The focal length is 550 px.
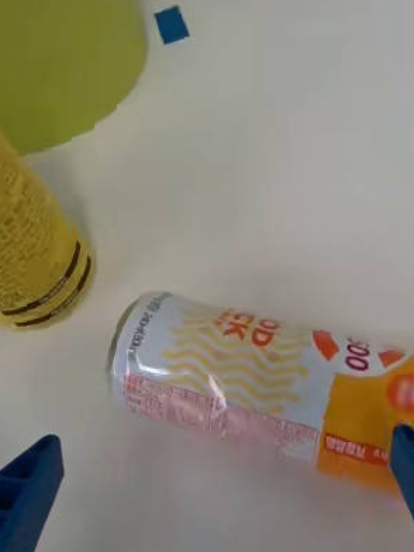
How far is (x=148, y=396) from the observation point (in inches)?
8.38

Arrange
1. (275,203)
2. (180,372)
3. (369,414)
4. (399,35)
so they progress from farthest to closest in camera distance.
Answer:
(399,35), (275,203), (180,372), (369,414)

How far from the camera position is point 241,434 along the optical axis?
202 millimetres

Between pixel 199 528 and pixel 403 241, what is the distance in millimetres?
161

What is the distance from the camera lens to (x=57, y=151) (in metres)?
0.354

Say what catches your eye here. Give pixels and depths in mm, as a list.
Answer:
- white tabletop (358, 117): 309 mm

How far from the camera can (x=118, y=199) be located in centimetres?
32.3

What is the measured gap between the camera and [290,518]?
21.8 centimetres

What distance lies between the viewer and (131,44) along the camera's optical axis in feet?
1.159

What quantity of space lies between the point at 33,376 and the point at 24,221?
85 millimetres

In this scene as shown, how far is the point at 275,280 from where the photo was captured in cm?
27.2

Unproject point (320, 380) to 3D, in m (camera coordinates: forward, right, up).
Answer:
(0.190, 0.039, -0.037)

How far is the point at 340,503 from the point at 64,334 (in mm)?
157

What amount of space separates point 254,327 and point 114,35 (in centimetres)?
21.9

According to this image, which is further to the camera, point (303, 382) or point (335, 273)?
point (335, 273)

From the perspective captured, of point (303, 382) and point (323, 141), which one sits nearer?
point (303, 382)

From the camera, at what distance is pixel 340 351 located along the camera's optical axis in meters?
0.194

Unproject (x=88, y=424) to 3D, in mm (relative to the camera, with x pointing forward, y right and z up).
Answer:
(259, -56, -70)
